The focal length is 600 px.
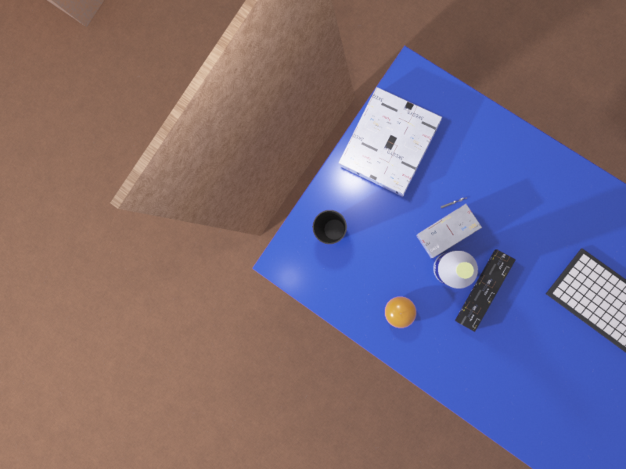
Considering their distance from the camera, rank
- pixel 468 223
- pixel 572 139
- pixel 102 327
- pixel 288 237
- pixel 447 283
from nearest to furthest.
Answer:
pixel 447 283, pixel 468 223, pixel 288 237, pixel 572 139, pixel 102 327

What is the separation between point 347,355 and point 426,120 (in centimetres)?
122.9

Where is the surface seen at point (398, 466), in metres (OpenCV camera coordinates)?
(0.328, 0.887, 2.294)

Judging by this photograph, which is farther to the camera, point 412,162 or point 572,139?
point 572,139

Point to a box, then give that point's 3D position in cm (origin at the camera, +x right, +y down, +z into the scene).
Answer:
(485, 290), at (38.7, 12.5, 134.5)

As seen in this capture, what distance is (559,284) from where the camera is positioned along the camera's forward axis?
4.417 feet

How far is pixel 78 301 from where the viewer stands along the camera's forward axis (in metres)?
2.498

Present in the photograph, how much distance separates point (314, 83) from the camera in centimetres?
179.6

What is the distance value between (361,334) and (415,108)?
1.771 ft

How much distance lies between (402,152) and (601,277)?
20.50 inches

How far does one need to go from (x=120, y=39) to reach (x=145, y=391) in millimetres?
1468

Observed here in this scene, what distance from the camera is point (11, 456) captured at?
8.225ft

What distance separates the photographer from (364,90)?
2.377 m

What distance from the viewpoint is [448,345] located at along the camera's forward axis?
4.548 feet

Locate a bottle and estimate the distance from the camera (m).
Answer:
[455, 269], 1.123 m

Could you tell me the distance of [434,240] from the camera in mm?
1324

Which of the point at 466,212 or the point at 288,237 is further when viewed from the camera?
the point at 288,237

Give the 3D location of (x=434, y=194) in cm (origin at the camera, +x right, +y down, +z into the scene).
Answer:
(28.5, -9.4, 140.6)

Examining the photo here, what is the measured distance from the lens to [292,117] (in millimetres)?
1807
